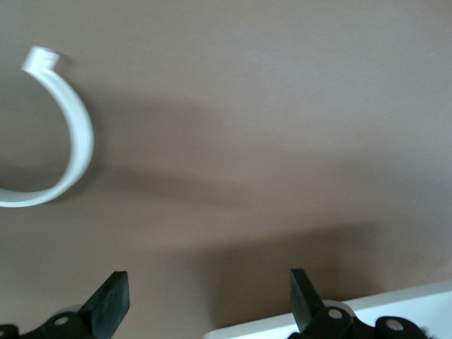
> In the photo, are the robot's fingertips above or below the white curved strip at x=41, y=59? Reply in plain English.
The robot's fingertips appear below the white curved strip at x=41, y=59 in the photo.
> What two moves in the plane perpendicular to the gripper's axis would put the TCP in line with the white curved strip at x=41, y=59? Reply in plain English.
The alignment correction needed for the white curved strip at x=41, y=59 in gripper coordinates is 0.167 meters left and 0.161 meters up.
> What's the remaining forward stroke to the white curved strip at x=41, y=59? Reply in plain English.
0.107 meters from the fingertips.
